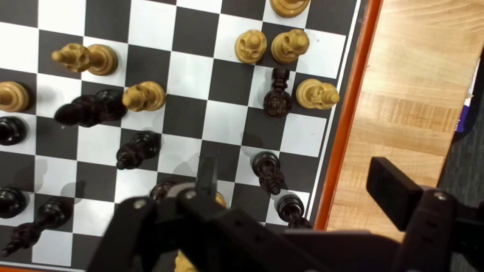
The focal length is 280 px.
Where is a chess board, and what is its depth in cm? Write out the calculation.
Location: (170, 37)
Edges: (28, 135), (334, 135)
Size in the image = 334 - 28 = 306 px
Physical size ≈ 29.7 cm
Distance from the camera = focal length * physical size / size in the image = 280 * 29.7 / 306 = 27.2 cm
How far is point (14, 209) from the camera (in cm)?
27.0
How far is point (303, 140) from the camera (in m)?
0.276
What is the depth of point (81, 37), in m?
0.249
